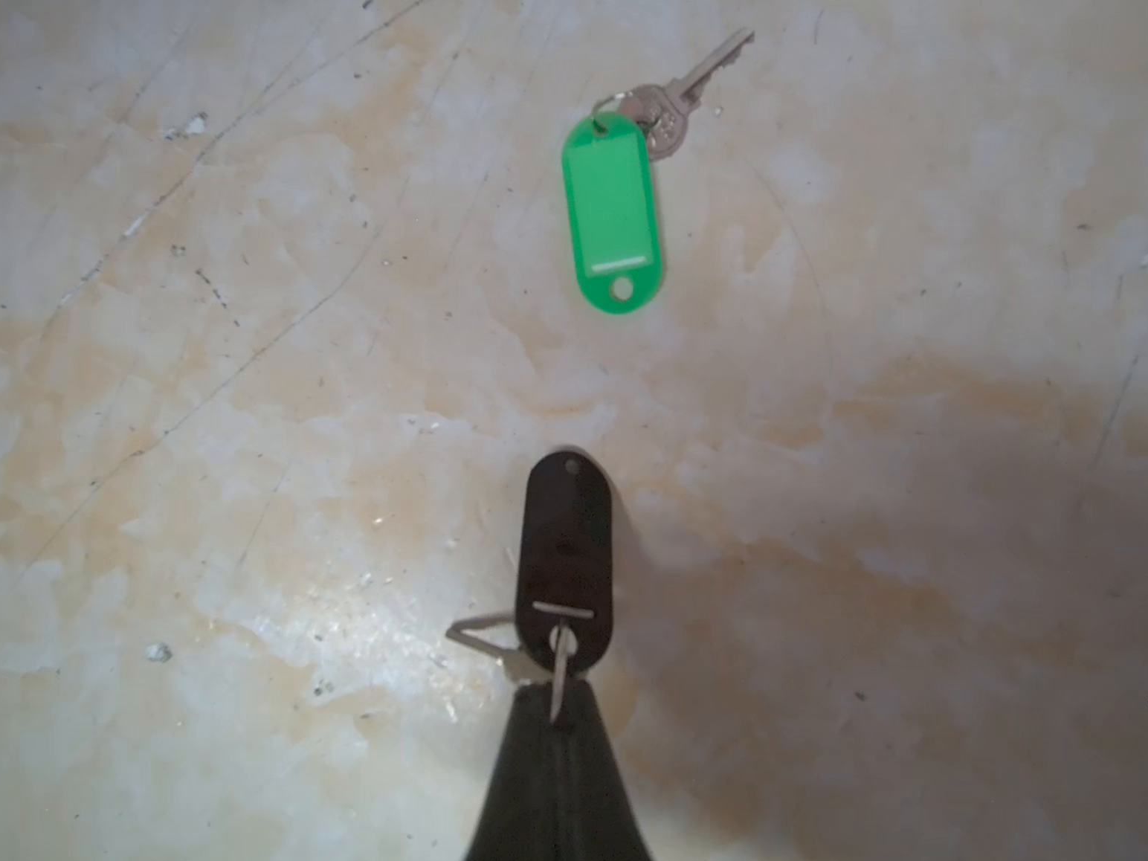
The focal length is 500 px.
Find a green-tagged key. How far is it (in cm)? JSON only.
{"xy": [605, 150], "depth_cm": 13.2}
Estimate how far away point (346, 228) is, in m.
0.143
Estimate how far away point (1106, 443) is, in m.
0.120
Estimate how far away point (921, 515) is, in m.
0.123
